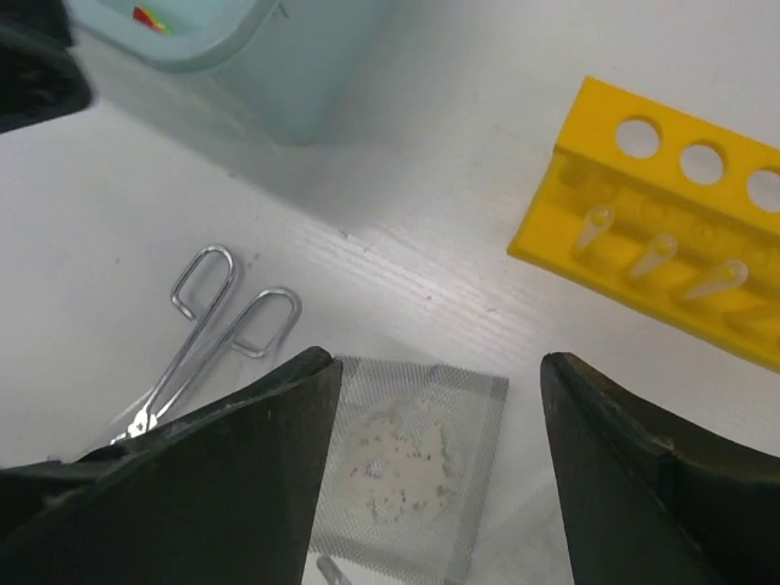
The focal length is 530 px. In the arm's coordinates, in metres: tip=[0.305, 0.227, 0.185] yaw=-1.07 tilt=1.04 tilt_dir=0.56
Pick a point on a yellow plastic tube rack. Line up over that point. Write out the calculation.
Yellow plastic tube rack: at (772, 285)
Spot straight below the gripper: (466, 366)
Gap right in the image ≈ 0.178 m
Gap up in the image ≈ 0.048 m
Image right, in the arm's axes = (cos(yaw), sin(yaw)) = (cos(-1.07), sin(-1.07)) = (0.480, -0.877)
Image up, in the arm's axes = (-sin(yaw), cos(yaw)) = (0.877, 0.480)
Move = gap right * image right + gap up * image up = 0.178 * (0.480, -0.877) + 0.048 * (0.877, 0.480) = (0.128, -0.133) m
Target = tip + move = (0.305, 0.227) + (0.128, -0.133) = (0.433, 0.094) m
Distance to move = sqrt(0.128^2 + (-0.133)^2) = 0.185 m
Already lined up (within 0.02 m)? 0.185 >= 0.02, so no
